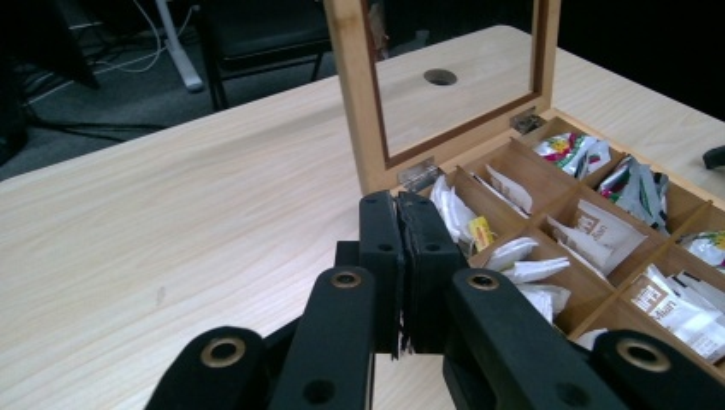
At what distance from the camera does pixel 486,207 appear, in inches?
12 inches.
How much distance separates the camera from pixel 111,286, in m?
0.30 meters.
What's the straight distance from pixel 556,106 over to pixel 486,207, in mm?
308 millimeters.
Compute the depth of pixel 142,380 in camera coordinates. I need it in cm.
26 centimeters.
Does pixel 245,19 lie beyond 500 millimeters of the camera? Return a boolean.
True
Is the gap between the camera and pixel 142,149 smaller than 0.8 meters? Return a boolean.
True
